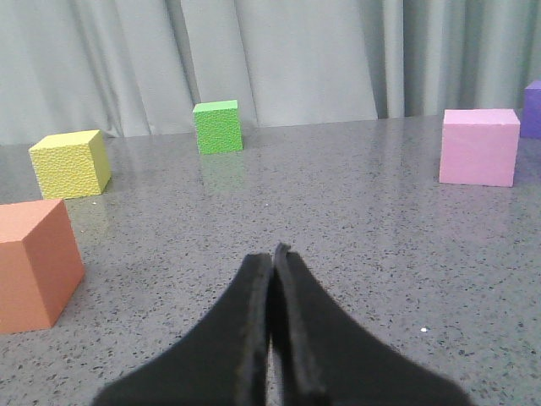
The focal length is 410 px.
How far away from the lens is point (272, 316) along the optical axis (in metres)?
0.108

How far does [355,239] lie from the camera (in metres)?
0.322

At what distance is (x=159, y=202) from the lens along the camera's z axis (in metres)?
0.428

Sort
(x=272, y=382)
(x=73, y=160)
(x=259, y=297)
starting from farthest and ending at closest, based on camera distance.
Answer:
(x=73, y=160) → (x=272, y=382) → (x=259, y=297)

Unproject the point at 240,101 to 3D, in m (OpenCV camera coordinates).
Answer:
(-0.050, -0.134, 0.678)

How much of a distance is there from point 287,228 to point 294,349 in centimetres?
27.6

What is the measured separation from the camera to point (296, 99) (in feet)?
2.235

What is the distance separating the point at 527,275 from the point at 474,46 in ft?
1.671

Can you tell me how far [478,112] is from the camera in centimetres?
41.2

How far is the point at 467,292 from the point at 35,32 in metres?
0.711

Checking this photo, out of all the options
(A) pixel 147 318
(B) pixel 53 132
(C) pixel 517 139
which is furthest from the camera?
(B) pixel 53 132

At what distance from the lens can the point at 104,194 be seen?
1.523 feet

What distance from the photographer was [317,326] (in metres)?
0.078

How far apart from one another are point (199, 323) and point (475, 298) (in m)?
0.218

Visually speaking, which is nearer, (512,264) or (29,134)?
(512,264)

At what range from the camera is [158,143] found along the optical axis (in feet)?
2.162

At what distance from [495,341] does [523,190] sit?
210mm

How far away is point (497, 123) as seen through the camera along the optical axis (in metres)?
0.369

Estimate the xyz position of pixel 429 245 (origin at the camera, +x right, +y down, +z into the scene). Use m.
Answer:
(0.116, 0.045, 0.304)

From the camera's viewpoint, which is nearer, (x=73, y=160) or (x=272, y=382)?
(x=272, y=382)

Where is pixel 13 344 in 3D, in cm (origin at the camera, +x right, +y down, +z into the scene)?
(-15.2, 9.4, 24.6)

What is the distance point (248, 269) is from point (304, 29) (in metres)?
0.598

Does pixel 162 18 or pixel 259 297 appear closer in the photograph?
pixel 259 297
